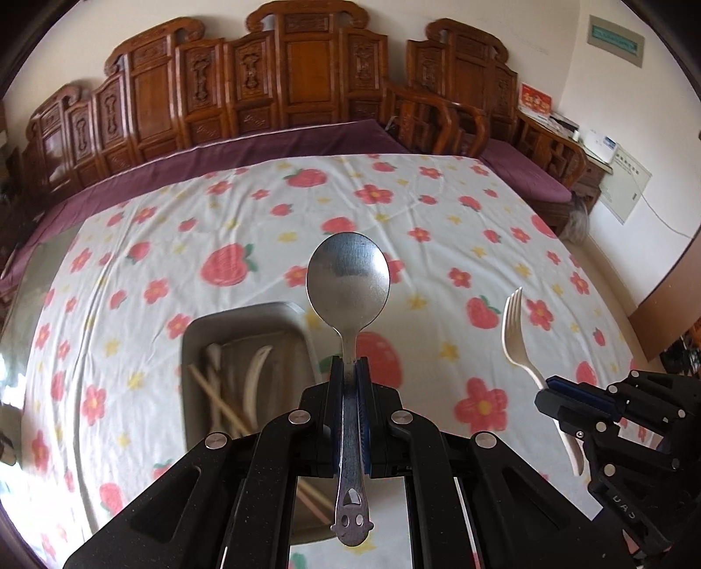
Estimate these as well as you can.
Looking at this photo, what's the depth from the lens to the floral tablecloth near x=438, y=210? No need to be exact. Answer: 45 cm.
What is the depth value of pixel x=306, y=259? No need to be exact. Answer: 35 cm.
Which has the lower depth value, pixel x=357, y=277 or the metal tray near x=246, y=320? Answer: Pixel x=357, y=277.
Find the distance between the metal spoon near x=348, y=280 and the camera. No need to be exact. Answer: 13 cm.
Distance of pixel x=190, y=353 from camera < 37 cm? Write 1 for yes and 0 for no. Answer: 1
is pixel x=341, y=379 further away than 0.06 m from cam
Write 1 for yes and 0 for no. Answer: 1
